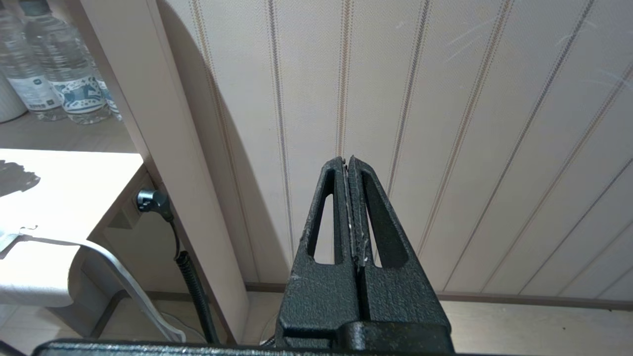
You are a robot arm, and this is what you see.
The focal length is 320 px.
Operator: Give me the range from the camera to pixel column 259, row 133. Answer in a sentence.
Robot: Pixel column 259, row 133 is at a depth of 639 millimetres.
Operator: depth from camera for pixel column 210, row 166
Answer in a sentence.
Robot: Relative to the camera, pixel column 210, row 166 sits at a depth of 708 millimetres.
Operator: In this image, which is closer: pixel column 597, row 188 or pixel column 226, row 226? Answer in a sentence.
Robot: Looking at pixel column 597, row 188 and pixel column 226, row 226, what sits nearer the lens is pixel column 597, row 188.
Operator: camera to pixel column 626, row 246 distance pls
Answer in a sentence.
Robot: Pixel column 626, row 246 has a depth from the camera of 715 millimetres.
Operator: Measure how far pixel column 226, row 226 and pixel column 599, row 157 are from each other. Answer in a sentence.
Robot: Taking depth into account, pixel column 226, row 226 and pixel column 599, row 157 are 819 millimetres apart.
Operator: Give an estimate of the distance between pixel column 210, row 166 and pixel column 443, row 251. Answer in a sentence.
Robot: The distance of pixel column 210, row 166 from pixel column 443, row 251 is about 605 millimetres.
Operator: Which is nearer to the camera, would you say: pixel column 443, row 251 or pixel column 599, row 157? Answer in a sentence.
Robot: When pixel column 443, row 251 and pixel column 599, row 157 are compared by distance to the camera, the closer is pixel column 599, row 157.
